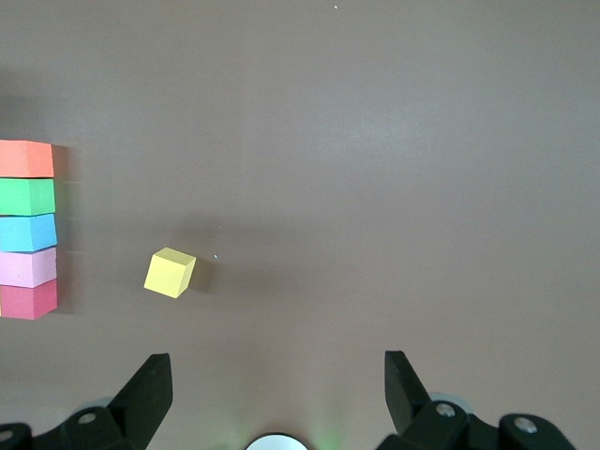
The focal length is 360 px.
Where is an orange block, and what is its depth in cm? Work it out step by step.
Position in the image: (23, 158)
Opposite edges: (27, 141), (27, 177)
Size in the image = 177 - 141 = 36 px
Actual size: about 6.0 cm
Distance from the camera = focal length * actual size / size in the image = 360 * 6.0 / 36 = 60.0 cm
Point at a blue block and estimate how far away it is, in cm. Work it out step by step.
Position in the image: (32, 233)
Opposite edges: (26, 217), (29, 251)
Size in the image = sqrt((29 - 26)^2 + (251 - 217)^2) = 34 px
Actual size: about 6.0 cm
Distance from the camera = focal length * actual size / size in the image = 360 * 6.0 / 34 = 63.5 cm
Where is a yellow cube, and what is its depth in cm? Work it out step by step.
Position in the image: (172, 266)
Opposite edges: (163, 293), (176, 250)
Size in the image = sqrt((176 - 163)^2 + (293 - 250)^2) = 45 px
Actual size: about 8.0 cm
Distance from the camera = focal length * actual size / size in the image = 360 * 8.0 / 45 = 64.0 cm
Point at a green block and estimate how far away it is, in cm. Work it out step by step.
Position in the image: (23, 197)
Opposite edges: (27, 179), (27, 215)
Size in the image = 215 - 179 = 36 px
Actual size: about 6.0 cm
Distance from the camera = focal length * actual size / size in the image = 360 * 6.0 / 36 = 60.0 cm
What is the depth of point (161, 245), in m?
0.671
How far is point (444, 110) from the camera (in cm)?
61.6
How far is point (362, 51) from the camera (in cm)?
60.5
